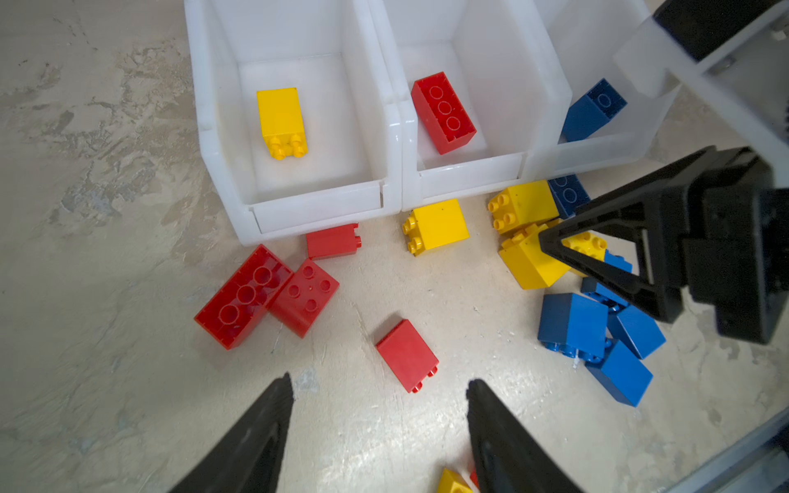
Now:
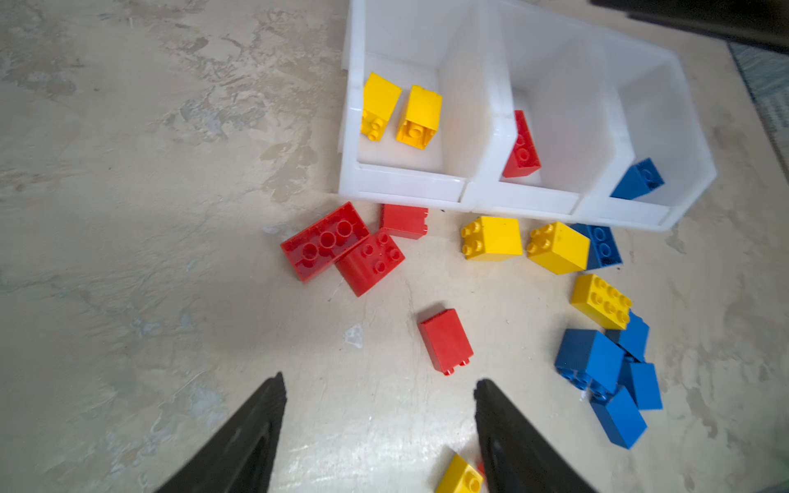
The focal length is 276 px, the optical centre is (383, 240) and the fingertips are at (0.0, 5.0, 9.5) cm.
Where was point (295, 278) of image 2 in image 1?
[222, 346]
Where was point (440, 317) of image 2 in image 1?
[394, 333]
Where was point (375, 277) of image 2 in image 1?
[310, 315]
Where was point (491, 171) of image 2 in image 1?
[405, 165]
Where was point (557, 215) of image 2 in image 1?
[503, 183]
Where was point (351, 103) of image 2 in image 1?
[204, 149]
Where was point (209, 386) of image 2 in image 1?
[165, 483]
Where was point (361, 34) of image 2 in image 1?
[205, 61]
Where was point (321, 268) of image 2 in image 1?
[249, 324]
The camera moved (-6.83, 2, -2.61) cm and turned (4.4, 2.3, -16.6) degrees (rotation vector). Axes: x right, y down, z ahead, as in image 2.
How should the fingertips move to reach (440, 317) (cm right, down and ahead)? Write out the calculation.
Match in image 1: (394, 333)
Lens distortion: small
Without the rotation = (394, 333) rotated by (-4.4, -2.3, 16.6) degrees = (352, 355)
Shift in x = 352 - 440 = -88 px
Pixels from centre = 352 - 383 = -31 px
Depth = (focal length * move right - pixels from centre * move ahead) / shift = (276 * (-6.83) - (-31) * (-2.61)) / (-88) = (-1885.08 - 80.91) / (-88) = -1965.99 / (-88) = 22.3 cm
Right of the camera: about 4.6 cm
Down from the camera: about 5.9 cm
From the fingertips = (right, down, depth) - fingertips = (4.6, 5.9, 22.3) - (0.0, 5.0, 9.5) = (4.6, 0.9, 12.8) cm
Between the fingers? no
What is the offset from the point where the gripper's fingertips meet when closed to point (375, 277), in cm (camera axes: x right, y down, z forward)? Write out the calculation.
Match in image 1: (310, 315)
Lens distortion: small
Without the rotation = (310, 315) rotated by (-4.4, -2.3, 16.6) degrees = (274, 312)
Shift in x = 274 - 375 = -101 px
Pixels from centre = 274 - 383 = -109 px
Depth = (focal length * move right - pixels from centre * move ahead) / shift = (276 * (-6.83) - (-109) * (-2.61)) / (-101) = (-1885.08 - 284.49) / (-101) = -2169.57 / (-101) = 21.5 cm
Right of the camera: about -0.7 cm
Down from the camera: about 2.7 cm
From the fingertips = (right, down, depth) - fingertips = (-0.7, 2.7, 21.5) - (0.0, 5.0, 9.5) = (-0.7, -2.3, 12.0) cm
Between the fingers? no
